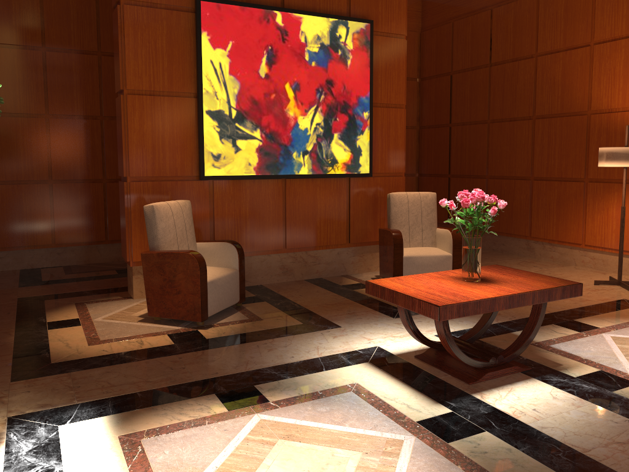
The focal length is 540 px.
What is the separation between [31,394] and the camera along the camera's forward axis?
3.08m

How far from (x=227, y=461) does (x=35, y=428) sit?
1.04 metres

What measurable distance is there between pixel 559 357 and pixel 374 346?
123cm

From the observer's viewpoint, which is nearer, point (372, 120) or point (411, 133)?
point (372, 120)

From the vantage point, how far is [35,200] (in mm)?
6664

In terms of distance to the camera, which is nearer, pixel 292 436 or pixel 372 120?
pixel 292 436

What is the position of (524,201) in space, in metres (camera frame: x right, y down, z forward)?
(2.84, -0.17, 7.37)

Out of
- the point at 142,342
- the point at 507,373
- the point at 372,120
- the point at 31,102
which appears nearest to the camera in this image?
the point at 507,373

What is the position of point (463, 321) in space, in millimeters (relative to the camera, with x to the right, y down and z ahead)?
(1216, 877, 4442)

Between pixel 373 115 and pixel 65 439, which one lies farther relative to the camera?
pixel 373 115

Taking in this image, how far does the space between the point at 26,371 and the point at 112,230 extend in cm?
386

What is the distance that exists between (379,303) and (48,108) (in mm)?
4681

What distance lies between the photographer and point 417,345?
12.7 ft

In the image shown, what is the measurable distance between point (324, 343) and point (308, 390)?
0.81 meters

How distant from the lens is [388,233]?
564 centimetres

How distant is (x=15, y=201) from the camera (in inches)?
258

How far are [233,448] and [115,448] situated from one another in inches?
21.4

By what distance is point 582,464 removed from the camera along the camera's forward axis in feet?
7.69

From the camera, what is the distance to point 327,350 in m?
3.79

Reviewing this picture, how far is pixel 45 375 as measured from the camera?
336 centimetres

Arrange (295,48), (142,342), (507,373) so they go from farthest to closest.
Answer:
(295,48)
(142,342)
(507,373)

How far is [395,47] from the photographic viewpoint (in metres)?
6.30

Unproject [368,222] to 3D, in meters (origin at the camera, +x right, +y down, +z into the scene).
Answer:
(0.62, 0.10, 6.33)
